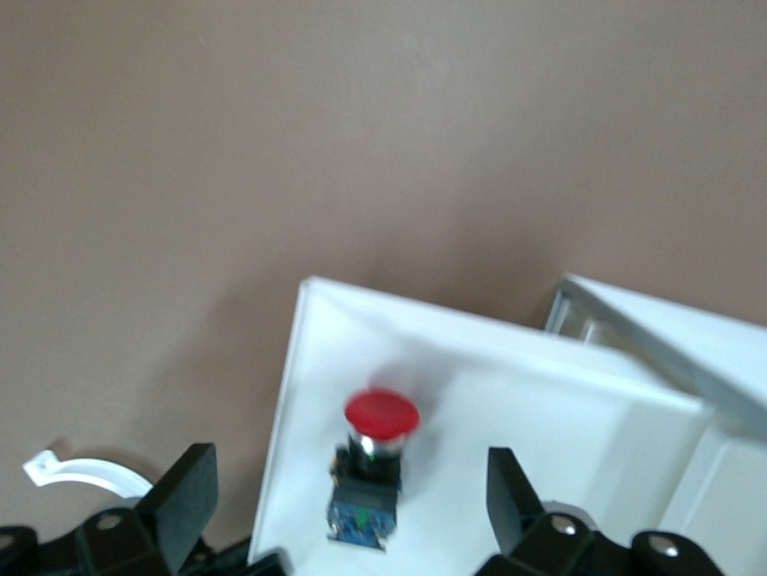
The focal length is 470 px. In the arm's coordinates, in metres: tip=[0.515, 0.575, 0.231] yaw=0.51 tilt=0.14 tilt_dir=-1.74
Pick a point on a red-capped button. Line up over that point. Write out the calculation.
Red-capped button: pixel (381, 414)
Going straight down, the gripper lands at: (378, 366)
Offset right in the image ≈ 0.003 m
Offset up in the image ≈ -0.020 m
Image right, in the arm's axes = (cos(yaw), sin(yaw)) = (cos(0.51), sin(0.51)) = (0.873, 0.488)
Image up, in the arm's axes = (-sin(yaw), cos(yaw)) = (-0.488, 0.873)
Move = offset right × image right + offset up × image up = 0.003 × (0.873, 0.488) + (-0.020) × (-0.488, 0.873) = (0.012, -0.016) m
New position = tip + move = (0.515, 0.575) + (0.012, -0.016) = (0.527, 0.559) m
Length of the move = √(0.012² + (-0.016)²) = 0.02000 m
Lined up before moving (within 0.02 m)? 0.02000 ≥ 0.02, so no
